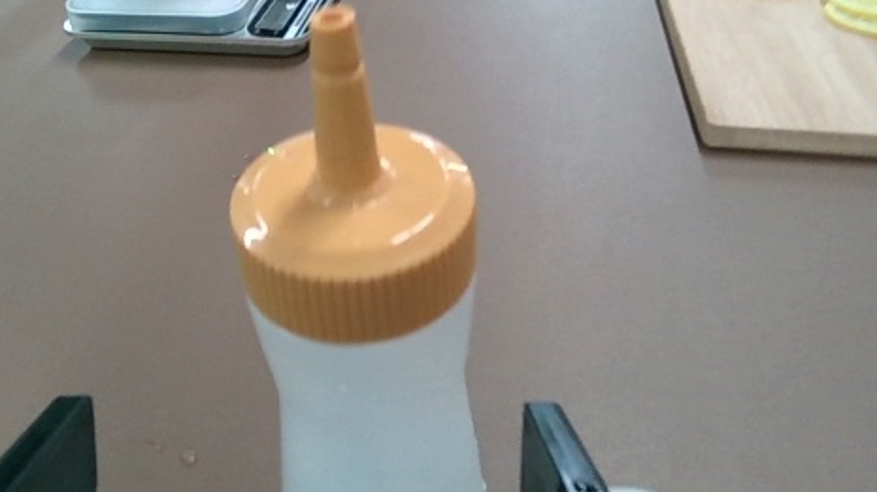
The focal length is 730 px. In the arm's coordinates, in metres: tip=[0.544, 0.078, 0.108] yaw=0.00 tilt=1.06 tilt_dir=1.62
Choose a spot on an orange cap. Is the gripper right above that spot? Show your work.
Orange cap: at (355, 212)
Going straight down, the gripper lands at: (315, 415)
Gap right in the picture ≈ 0.014 m
Gap up in the picture ≈ 0.011 m
Picture right, in the arm's axes = (cos(yaw), sin(yaw)) = (cos(0.00), sin(0.00)) = (1.000, 0.000)
Picture up, in the arm's axes = (-sin(yaw), cos(yaw)) = (0.000, 1.000)
Move = gap right · picture right + gap up · picture up = 0.014 · (1.000, 0.000) + 0.011 · (0.000, 1.000) = (0.014, 0.011) m
Target = tip + move = (0.544, 0.078) + (0.014, 0.011) = (0.558, 0.089) m
Length of the move = √(0.014² + 0.011²) = 0.018 m
Lined up (within 0.02 m)? 0.018 < 0.02, so yes
